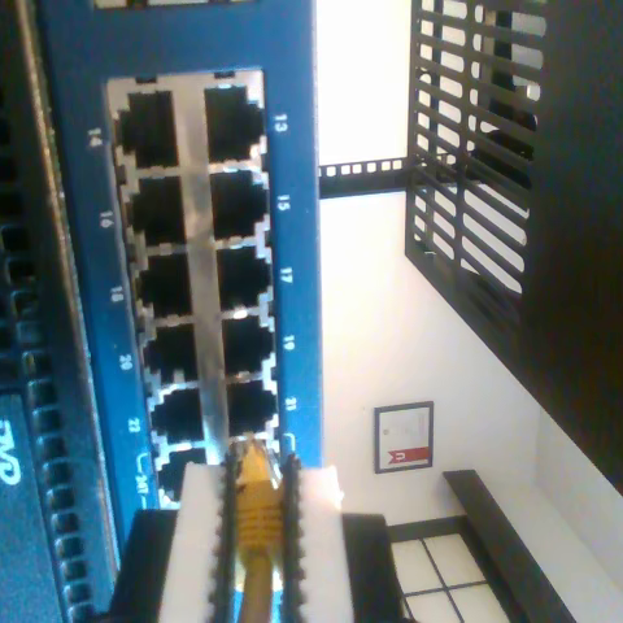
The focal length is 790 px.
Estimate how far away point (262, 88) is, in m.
0.130
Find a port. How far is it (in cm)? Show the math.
Pixel: (238, 194)
Opposite edges: (237, 172), (242, 237)
Apparent size = sqrt((242 - 237)^2 + (237 - 172)^2) = 65 px
Actual size ≈ 1.2 cm
Depth = focal length * actual size / apparent size = 790 * 1.2 / 65 = 14.6 cm
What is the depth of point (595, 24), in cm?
31.0
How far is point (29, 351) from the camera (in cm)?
13.2
